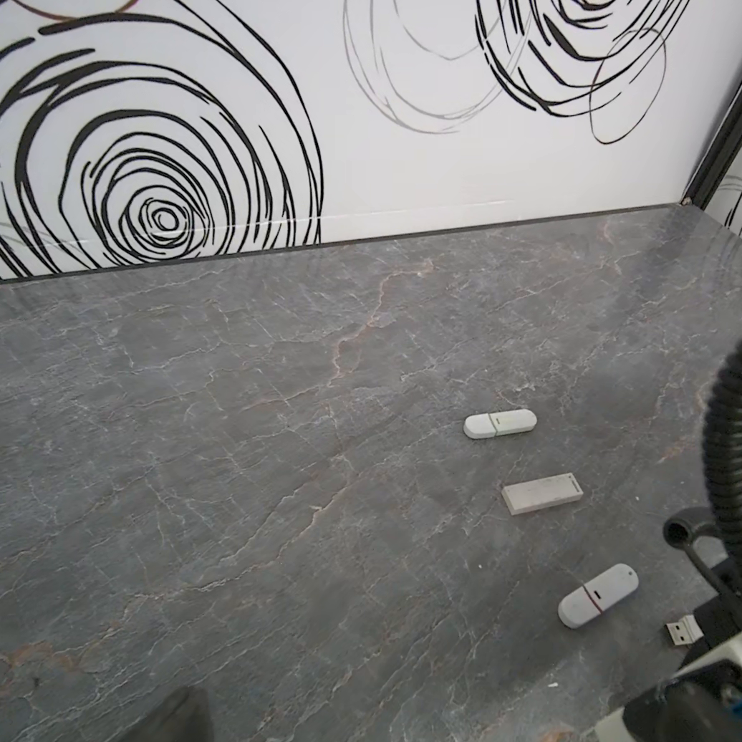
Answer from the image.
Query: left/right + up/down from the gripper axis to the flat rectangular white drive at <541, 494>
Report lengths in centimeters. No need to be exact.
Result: Right by 7 cm, down by 10 cm
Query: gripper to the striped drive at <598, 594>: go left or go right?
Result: Right
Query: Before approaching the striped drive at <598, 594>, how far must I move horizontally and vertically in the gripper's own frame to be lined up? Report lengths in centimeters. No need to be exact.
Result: Right by 10 cm, down by 12 cm
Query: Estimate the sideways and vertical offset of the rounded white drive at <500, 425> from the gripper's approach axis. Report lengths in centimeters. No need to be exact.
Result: Right by 5 cm, down by 7 cm
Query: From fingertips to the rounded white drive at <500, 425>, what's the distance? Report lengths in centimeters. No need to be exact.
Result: 28 cm
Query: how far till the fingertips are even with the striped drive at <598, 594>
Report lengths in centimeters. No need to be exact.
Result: 16 cm
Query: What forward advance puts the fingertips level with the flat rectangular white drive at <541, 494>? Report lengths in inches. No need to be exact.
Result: 8 in
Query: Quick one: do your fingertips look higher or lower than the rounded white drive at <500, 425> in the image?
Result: Lower
